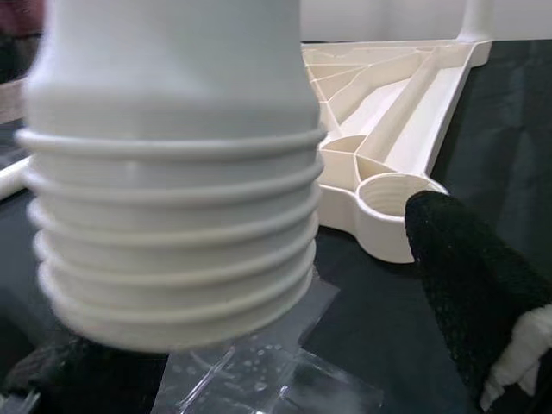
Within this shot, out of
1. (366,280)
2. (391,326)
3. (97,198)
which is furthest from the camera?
(366,280)

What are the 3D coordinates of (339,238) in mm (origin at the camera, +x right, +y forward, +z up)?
(46, 249, -27)

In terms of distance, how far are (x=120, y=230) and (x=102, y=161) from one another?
1.3 centimetres

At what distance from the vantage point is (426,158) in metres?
0.278

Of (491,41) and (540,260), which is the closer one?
(540,260)

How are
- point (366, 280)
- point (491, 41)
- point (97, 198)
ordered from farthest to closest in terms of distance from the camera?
point (491, 41)
point (366, 280)
point (97, 198)

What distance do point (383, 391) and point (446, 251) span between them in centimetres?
11.3

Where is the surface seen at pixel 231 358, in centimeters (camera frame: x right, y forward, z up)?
(-2.3, 18.3, -8.4)

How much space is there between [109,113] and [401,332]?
6.83 inches

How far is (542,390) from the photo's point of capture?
0.053 meters

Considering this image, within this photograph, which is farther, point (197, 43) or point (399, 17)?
point (399, 17)

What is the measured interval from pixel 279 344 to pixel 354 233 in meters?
0.099

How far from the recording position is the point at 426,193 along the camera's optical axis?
9.5 centimetres

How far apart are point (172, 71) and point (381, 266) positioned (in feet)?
0.630

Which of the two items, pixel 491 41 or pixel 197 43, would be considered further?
pixel 491 41

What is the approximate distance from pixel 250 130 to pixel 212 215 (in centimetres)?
1.8

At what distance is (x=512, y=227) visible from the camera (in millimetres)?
231

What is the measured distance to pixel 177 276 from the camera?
0.063 meters

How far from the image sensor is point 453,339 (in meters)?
0.073

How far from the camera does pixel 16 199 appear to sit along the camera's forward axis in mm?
368

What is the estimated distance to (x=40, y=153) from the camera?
0.222 feet

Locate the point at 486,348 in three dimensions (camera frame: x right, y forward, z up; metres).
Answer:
(0.039, 0.063, -0.027)

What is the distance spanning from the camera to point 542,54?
1.773 ft
